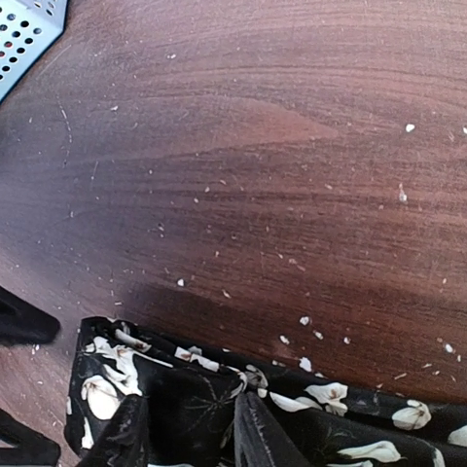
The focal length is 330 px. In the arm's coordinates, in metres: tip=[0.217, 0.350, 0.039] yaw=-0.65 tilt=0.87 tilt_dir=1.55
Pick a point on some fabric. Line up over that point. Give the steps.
Fabric: at (338, 423)
Going straight down, the gripper lands at: (190, 409)
Error right in the picture: about 0.042 m
Error up in the picture: about -0.006 m
Picture right, in the arm's axes = (cos(yaw), sin(yaw)) = (cos(-0.65), sin(-0.65)) = (0.796, -0.605)
Picture up, in the arm's axes = (-sin(yaw), cos(yaw)) = (0.605, 0.796)
Move = error right * picture right + error up * picture up = 0.042 * (0.796, -0.605) + (-0.006) * (0.605, 0.796) = (0.030, -0.030) m
New position = tip + move = (0.217, 0.350) + (0.030, -0.030) = (0.247, 0.320) m
Distance to move = sqrt(0.030^2 + (-0.030)^2) = 0.042 m
Already lined up (within 0.02 m)? 0.042 >= 0.02, so no
